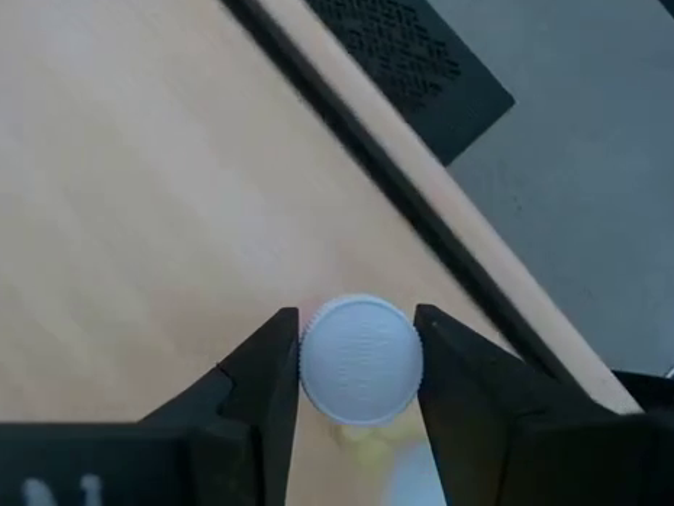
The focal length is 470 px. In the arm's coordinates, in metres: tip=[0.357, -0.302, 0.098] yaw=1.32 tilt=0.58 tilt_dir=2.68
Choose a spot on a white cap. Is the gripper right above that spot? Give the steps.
White cap: pixel (361, 355)
Spot straight below the gripper: (355, 327)
Error right in the image ~ -0.003 m
Error up in the image ~ -0.006 m
Image right, in the arm's axes = (cos(yaw), sin(yaw)) = (cos(1.32), sin(1.32)) = (0.248, 0.969)
Image up, in the arm's axes = (-sin(yaw), cos(yaw)) = (-0.969, 0.248)
Move = error right * image right + error up * image up = -0.003 * (0.248, 0.969) + (-0.006) * (-0.969, 0.248) = (0.005, -0.004) m
Target = tip + move = (0.357, -0.302) + (0.005, -0.004) = (0.362, -0.306) m
Distance to move = sqrt(0.005**2 + (-0.004)**2) = 0.006 m
Lined up (within 0.02 m)? 0.006 < 0.02, so yes
